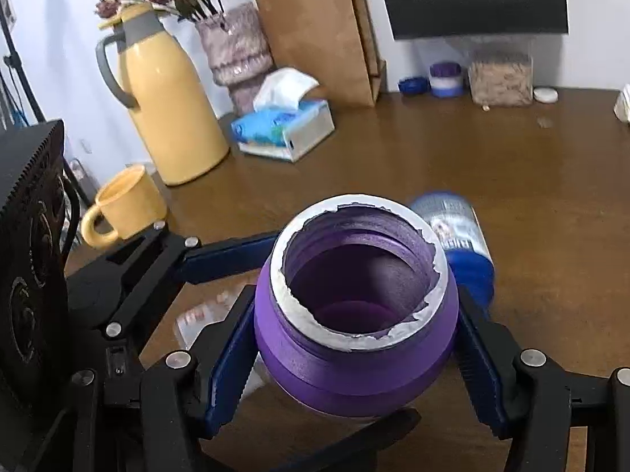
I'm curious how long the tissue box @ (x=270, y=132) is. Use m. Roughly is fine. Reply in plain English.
Taking its longest dimension, the tissue box @ (x=270, y=132) measures about 0.16 meters.

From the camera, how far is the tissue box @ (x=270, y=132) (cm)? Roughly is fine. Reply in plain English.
The tissue box @ (x=270, y=132) has a depth from the camera of 49 centimeters.

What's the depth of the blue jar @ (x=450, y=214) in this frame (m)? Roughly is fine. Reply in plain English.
Measured from the camera, the blue jar @ (x=450, y=214) is 0.24 meters away.

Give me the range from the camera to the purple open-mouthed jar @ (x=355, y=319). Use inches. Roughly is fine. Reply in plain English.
The distance from the camera to the purple open-mouthed jar @ (x=355, y=319) is 5 inches.

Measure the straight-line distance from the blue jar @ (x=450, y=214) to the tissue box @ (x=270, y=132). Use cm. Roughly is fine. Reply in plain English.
The vector from the blue jar @ (x=450, y=214) to the tissue box @ (x=270, y=132) has a length of 33 centimeters.

